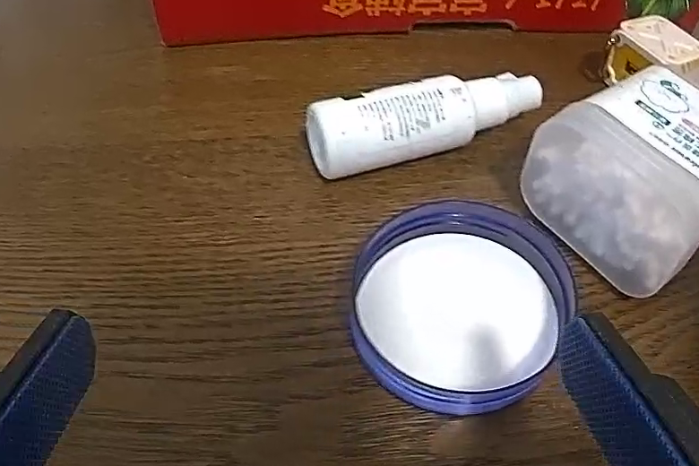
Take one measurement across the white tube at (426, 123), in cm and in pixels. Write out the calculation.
Actual size ≈ 2.7 cm
Endpoints: (416, 82), (434, 153)
Size in the image = √((434 − 416)² + (153 − 82)²) = 73 px
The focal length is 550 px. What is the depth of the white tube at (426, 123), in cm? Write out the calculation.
Depth = focal length × actual size / size in the image = 550 × 2.7 / 73 = 20.3 cm
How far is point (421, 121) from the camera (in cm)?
19.5
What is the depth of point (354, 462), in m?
0.13
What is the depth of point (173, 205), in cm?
19.8
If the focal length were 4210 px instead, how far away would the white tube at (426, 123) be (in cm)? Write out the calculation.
Depth = focal length × actual size / size in the image = 4210 × 2.7 / 73 = 155.7 cm
